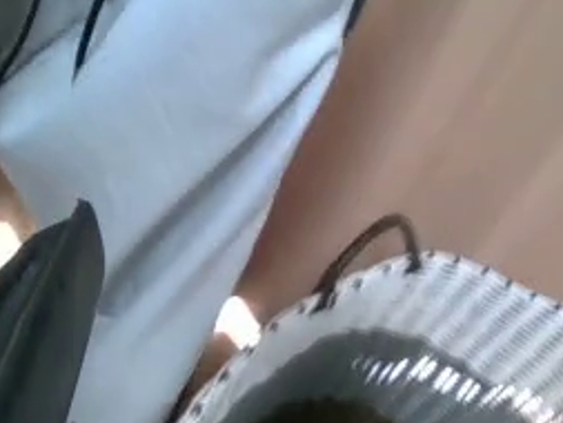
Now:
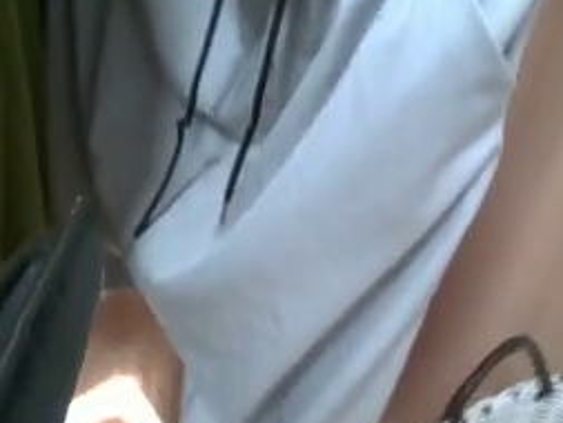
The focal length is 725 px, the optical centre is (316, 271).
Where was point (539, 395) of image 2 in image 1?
[408, 271]
